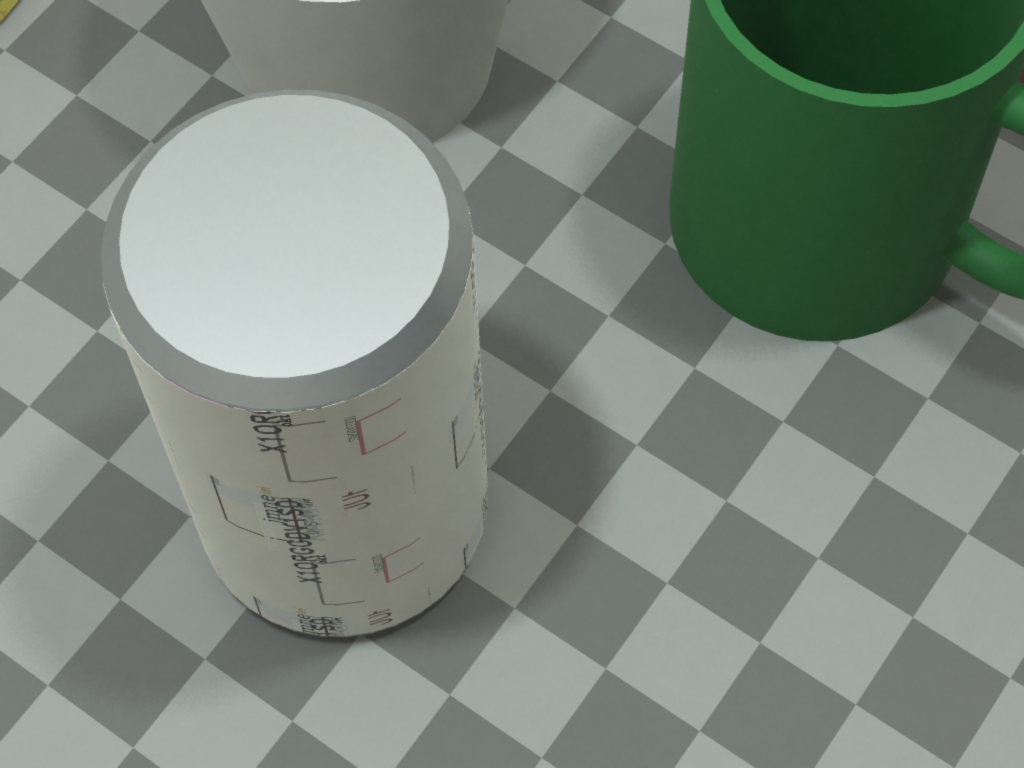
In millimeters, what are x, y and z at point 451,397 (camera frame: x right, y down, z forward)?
(-11, 3, 373)

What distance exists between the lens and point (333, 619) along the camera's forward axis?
43.3 centimetres

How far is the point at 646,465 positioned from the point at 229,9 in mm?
140

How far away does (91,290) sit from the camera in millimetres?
488

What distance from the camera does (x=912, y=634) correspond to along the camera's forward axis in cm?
44.6

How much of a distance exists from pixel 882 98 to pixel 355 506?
130mm

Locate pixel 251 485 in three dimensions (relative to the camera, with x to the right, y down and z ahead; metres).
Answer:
(-0.048, 0.019, 0.373)

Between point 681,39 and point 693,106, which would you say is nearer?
point 693,106

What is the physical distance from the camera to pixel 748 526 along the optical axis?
18.04 inches

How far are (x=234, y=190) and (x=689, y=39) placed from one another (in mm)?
120

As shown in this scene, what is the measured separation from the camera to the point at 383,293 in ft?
1.14

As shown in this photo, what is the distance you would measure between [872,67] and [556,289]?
9.5cm

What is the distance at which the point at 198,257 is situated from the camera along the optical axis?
1.150ft

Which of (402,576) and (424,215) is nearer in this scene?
(424,215)

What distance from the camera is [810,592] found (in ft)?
1.48

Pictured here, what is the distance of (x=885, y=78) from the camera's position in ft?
1.61

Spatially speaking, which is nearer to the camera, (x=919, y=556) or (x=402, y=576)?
(x=402, y=576)
